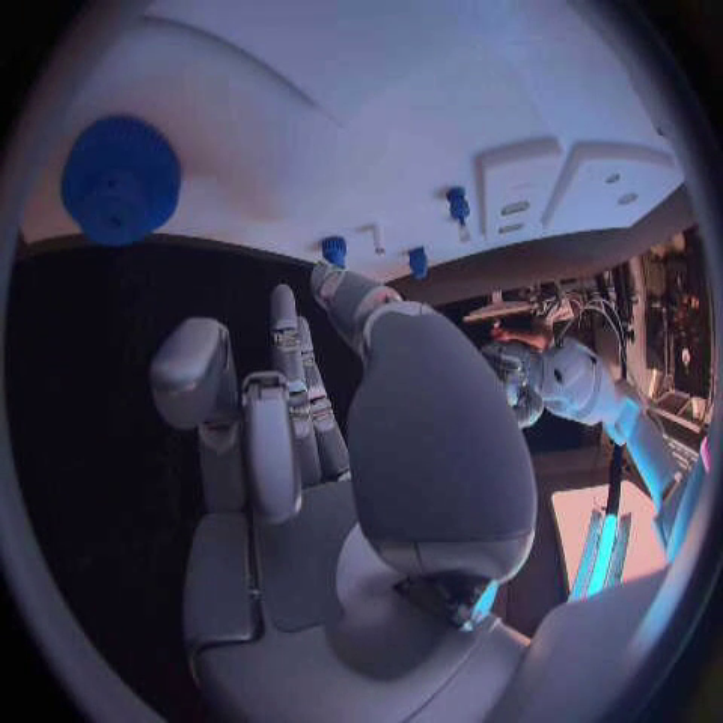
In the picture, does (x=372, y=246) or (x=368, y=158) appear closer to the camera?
(x=368, y=158)

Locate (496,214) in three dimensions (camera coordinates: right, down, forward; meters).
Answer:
(0.115, -0.096, 0.126)

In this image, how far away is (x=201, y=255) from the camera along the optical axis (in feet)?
0.378

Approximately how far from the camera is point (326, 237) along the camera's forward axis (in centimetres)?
15.7

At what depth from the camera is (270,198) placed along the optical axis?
9.9 cm

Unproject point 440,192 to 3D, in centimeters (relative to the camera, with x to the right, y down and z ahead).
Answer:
(5.8, -9.4, 11.5)

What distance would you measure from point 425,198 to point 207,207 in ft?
0.464

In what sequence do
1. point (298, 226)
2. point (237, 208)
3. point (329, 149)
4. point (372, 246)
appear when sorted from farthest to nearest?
point (372, 246) → point (298, 226) → point (237, 208) → point (329, 149)

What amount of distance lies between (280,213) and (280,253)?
5.5 centimetres

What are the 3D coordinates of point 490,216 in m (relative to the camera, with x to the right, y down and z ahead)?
(0.110, -0.096, 0.130)

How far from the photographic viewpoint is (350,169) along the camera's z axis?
9.1cm

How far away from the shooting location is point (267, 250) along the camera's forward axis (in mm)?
156

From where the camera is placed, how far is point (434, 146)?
7.7cm

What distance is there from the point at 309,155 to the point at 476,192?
4.52 inches

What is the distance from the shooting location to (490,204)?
0.372 feet

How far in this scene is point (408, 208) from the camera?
0.440 ft

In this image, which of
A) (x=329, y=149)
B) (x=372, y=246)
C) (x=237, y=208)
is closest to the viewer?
(x=329, y=149)

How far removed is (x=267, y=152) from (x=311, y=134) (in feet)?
0.069

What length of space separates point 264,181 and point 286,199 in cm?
2.0

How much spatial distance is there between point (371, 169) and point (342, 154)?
20mm

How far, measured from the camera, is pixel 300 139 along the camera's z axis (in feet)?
0.220

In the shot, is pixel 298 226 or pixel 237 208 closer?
pixel 237 208
